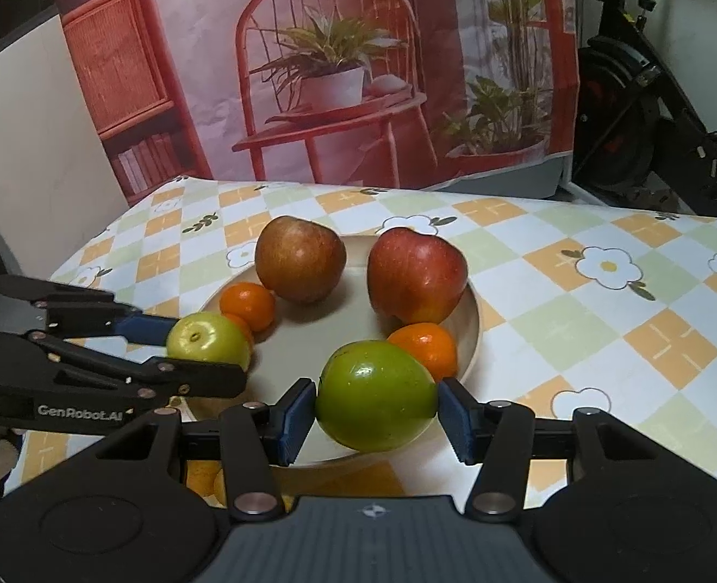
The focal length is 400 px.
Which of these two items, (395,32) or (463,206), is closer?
(463,206)

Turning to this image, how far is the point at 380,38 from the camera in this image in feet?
2.513

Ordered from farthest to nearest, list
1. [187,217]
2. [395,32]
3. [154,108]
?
[395,32]
[154,108]
[187,217]

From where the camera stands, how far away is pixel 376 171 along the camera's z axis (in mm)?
952

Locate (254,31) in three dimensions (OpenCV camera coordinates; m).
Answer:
(-0.216, -0.523, 0.682)

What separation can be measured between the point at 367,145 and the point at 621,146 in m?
0.765

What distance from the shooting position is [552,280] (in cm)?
27.7

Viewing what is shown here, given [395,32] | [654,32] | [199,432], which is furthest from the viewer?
[654,32]

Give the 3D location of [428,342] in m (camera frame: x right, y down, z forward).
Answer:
(0.036, 0.027, 0.208)

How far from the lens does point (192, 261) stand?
1.299ft

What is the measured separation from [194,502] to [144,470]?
14mm

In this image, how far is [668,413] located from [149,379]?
0.866 ft

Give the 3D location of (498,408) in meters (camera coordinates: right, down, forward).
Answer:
(0.035, 0.030, 0.096)

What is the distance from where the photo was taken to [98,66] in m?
0.601

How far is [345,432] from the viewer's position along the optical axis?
13.1 centimetres

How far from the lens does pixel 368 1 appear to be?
2.313 ft

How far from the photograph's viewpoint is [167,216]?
1.658 feet

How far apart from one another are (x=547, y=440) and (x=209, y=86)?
33.67 inches

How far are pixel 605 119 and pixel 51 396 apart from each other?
4.354 ft

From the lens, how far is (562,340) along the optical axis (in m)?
0.233

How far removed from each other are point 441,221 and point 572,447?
30.8 centimetres

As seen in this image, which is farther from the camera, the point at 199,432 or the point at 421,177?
the point at 421,177

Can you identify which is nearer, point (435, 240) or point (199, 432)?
point (199, 432)
